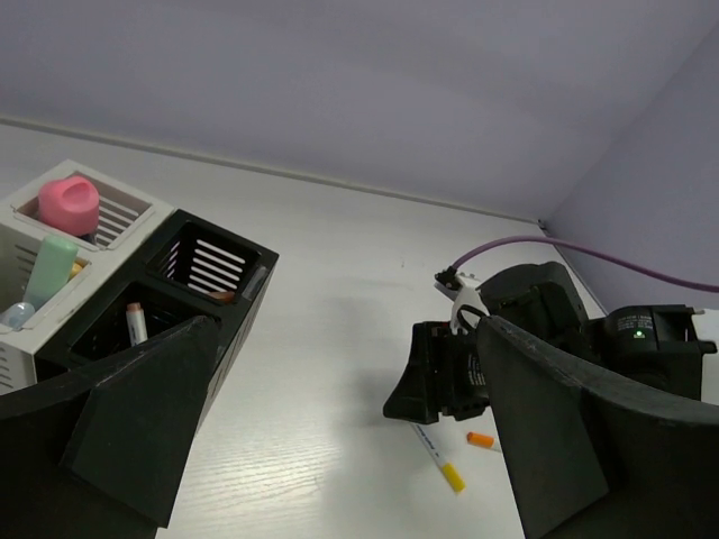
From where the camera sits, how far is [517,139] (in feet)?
2.931

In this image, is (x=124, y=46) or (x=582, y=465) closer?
(x=582, y=465)

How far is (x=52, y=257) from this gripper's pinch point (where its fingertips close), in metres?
0.265

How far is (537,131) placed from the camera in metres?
0.892

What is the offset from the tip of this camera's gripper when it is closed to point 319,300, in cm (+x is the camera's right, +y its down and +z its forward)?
(-5.2, 1.7, 44.2)

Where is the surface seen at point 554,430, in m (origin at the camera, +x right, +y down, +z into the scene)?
(0.041, 0.033, 0.093)

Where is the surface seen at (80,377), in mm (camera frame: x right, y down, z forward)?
(-59, 21, 91)

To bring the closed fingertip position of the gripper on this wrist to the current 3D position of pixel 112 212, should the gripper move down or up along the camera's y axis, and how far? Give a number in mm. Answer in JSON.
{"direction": "up", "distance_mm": 77}

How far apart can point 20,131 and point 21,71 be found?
0.081 metres

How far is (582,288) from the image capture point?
923 mm

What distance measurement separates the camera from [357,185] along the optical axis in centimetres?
85.3

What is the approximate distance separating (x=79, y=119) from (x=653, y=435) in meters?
0.791

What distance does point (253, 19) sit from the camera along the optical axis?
61.1 centimetres

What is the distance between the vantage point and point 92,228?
36.9 cm

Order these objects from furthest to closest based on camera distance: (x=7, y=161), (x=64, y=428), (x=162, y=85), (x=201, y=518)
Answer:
1. (x=162, y=85)
2. (x=7, y=161)
3. (x=201, y=518)
4. (x=64, y=428)

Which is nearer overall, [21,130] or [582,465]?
[582,465]

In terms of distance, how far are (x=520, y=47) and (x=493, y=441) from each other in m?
0.638

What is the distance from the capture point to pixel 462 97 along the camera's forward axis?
0.788 m

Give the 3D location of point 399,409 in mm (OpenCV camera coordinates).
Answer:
(39, 143, 470)

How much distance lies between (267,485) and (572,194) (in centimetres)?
95.9

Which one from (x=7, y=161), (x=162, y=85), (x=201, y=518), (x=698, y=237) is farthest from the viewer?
(x=698, y=237)

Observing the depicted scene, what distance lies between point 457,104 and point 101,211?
620mm

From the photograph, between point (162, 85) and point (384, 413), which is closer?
point (384, 413)

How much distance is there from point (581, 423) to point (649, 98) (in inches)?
41.77

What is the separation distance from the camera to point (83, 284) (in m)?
0.323

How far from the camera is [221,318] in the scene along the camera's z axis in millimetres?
351

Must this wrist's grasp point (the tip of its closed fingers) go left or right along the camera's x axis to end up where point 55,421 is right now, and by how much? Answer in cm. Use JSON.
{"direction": "left", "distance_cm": 4.6}
